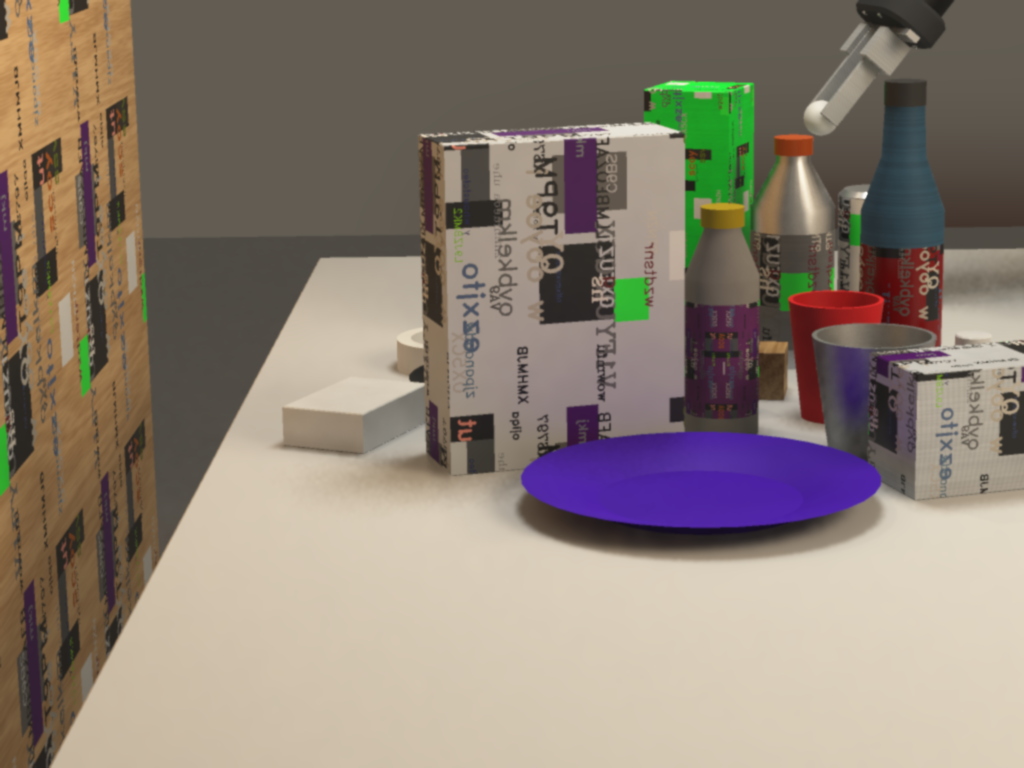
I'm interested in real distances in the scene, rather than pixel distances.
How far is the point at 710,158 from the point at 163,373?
9.555 ft

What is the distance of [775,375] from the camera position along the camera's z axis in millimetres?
1699

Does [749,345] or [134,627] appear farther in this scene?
[749,345]

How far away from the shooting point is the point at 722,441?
1.531m

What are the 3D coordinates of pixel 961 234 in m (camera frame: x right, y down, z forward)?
(1.170, -0.389, 6.062)

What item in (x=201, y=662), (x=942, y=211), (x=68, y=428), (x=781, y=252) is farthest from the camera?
(x=68, y=428)

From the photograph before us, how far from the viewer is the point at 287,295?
17.659 ft

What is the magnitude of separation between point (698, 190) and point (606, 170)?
1.120 feet

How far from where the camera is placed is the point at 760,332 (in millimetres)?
1809

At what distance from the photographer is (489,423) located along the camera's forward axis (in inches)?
59.55

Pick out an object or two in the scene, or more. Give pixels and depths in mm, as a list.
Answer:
- box [550, 290]: 1505 mm
- bottle [791, 236]: 1779 mm

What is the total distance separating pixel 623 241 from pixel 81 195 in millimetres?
686

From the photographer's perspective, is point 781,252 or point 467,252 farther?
point 781,252

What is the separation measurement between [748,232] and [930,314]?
244 mm

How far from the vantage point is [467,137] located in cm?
150.3

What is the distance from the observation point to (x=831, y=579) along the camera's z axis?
4.234 feet

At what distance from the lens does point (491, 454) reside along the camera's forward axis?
1518 mm

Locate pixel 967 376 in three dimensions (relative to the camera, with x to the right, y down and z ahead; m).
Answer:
(0.280, -0.005, 1.432)
